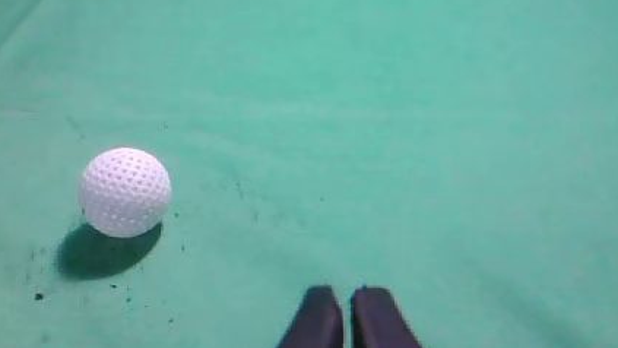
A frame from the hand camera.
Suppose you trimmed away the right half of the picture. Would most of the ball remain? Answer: Yes.
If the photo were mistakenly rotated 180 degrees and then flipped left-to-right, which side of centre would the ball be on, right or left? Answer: Left.
